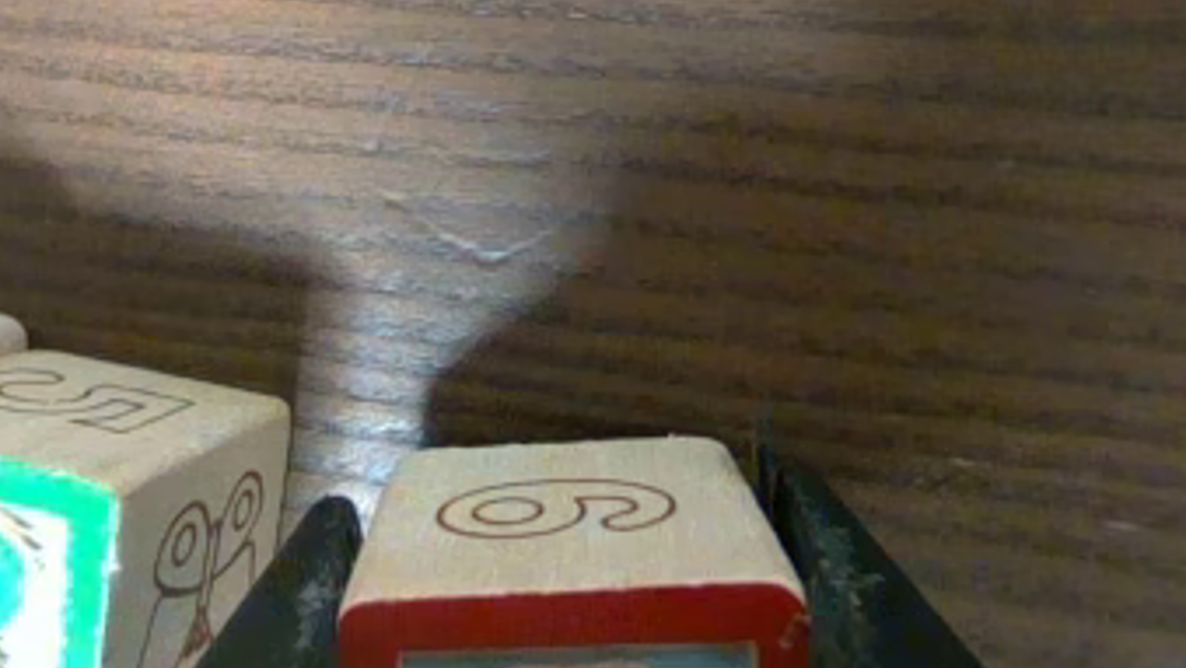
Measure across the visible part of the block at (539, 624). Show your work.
True span ≈ 3.0 cm
Edge pixels: (341, 624), (806, 624)
Apparent span = 806 - 341 = 465 px
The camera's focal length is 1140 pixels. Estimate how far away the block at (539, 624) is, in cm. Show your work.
Distance from the camera = focal length × true span / apparent span = 1140 × 3.0 / 465 = 7.4 cm
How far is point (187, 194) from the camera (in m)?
0.113
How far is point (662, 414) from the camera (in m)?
0.103
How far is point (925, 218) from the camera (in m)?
0.098
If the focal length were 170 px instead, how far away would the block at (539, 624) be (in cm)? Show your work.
Distance from the camera = focal length × true span / apparent span = 170 × 3.0 / 465 = 1.1 cm
